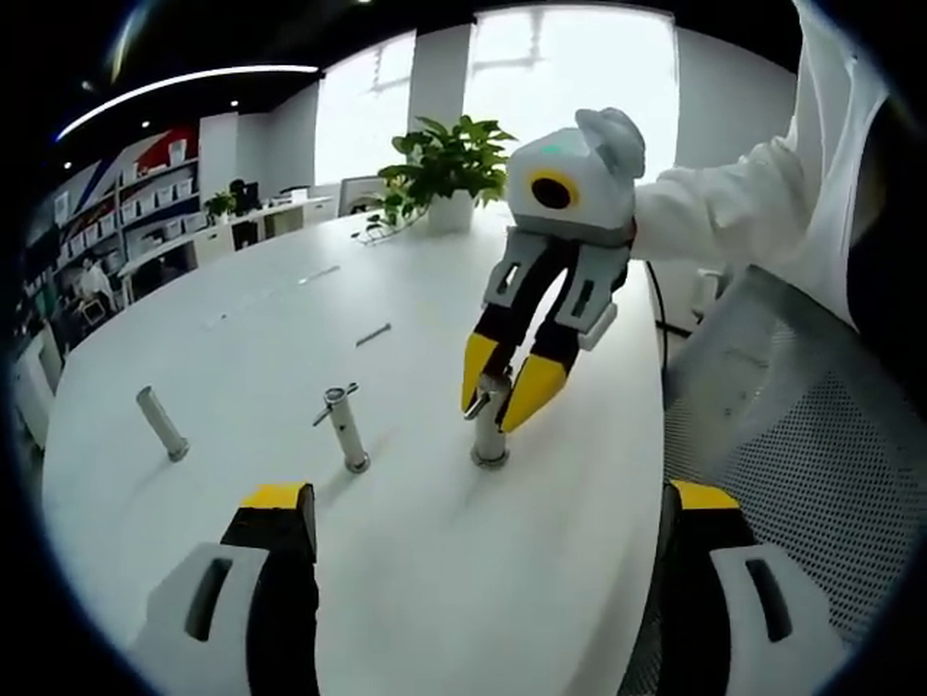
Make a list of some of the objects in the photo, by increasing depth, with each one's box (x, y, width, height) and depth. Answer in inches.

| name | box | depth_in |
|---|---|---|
| metal pin | [313, 383, 58, 91] | 6.2 |
| metal pin | [465, 373, 46, 97] | 7.7 |
| potted green plant | [366, 115, 148, 117] | 28.3 |

